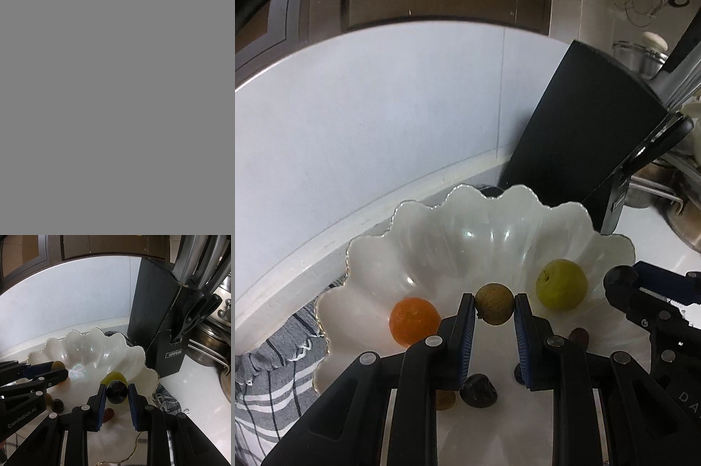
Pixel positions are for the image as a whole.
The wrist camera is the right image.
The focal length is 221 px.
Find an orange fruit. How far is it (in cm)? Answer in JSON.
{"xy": [414, 321], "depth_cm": 15.8}
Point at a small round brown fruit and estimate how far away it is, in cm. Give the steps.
Location: (495, 304)
Endpoints: (494, 282), (494, 325)
Size in pixels = 325 − 282 = 43 px
True size ≈ 2.3 cm
Distance = focal length × true size ÷ size in pixels = 221 × 2.3 ÷ 43 = 11.8 cm
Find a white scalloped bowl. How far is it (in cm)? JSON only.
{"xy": [461, 229], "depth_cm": 22.5}
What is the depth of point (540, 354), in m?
0.073
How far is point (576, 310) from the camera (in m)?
0.199
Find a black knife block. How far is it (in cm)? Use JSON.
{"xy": [572, 136], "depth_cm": 18.7}
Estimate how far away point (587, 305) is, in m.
0.197
